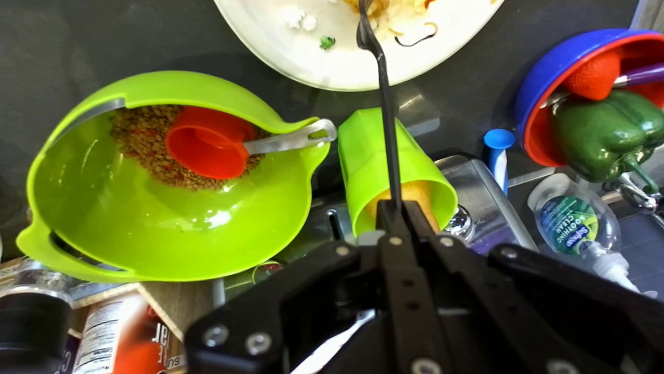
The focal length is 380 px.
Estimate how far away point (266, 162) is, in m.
0.340
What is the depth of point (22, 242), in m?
0.279
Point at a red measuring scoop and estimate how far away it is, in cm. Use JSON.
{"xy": [208, 143], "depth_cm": 32.2}
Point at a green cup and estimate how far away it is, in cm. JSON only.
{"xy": [365, 150], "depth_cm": 30.9}
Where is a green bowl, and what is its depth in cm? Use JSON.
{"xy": [249, 223], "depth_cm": 34.7}
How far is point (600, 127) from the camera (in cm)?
32.7
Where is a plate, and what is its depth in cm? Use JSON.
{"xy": [337, 73], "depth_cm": 29.9}
